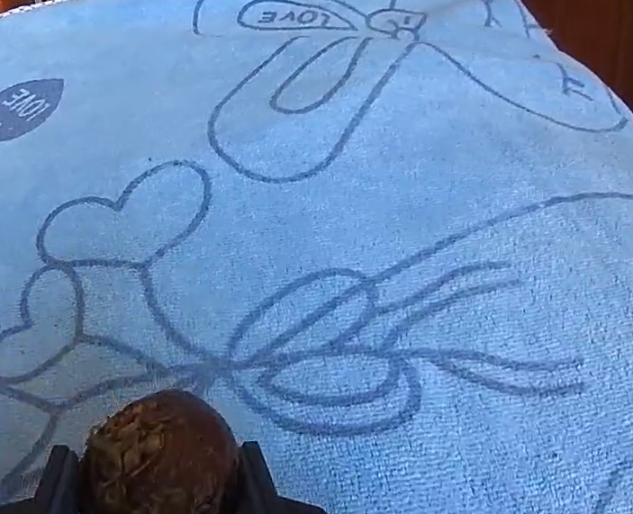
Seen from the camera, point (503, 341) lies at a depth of 172 millimeters.
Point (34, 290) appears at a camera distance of 192 millimeters.
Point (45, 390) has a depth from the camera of 159 millimeters.
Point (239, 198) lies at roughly 224 millimeters from the camera.
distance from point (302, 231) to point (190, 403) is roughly 108 millimeters
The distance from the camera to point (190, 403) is 113 millimeters.
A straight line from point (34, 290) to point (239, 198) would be 90 millimeters long.
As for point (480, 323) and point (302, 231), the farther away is point (302, 231).
